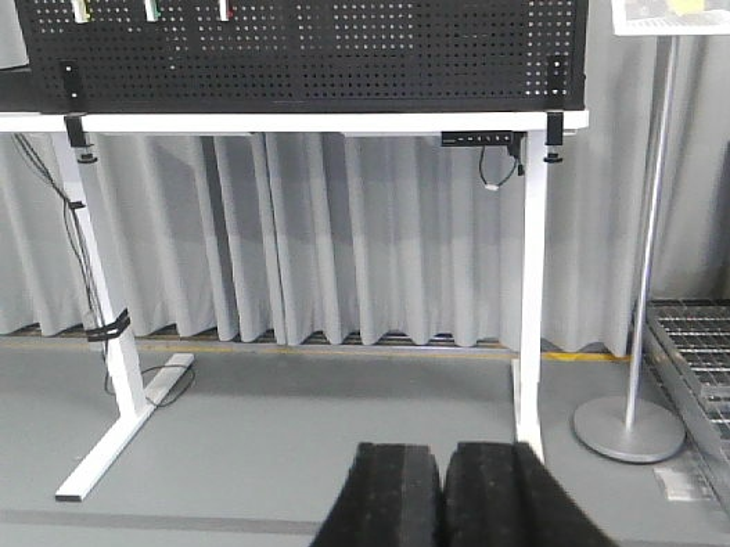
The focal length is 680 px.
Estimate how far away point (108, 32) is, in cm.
121.8
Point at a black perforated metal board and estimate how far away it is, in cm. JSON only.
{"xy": [312, 56], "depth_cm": 121.7}
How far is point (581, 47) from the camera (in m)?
1.183
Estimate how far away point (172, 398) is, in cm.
196.3
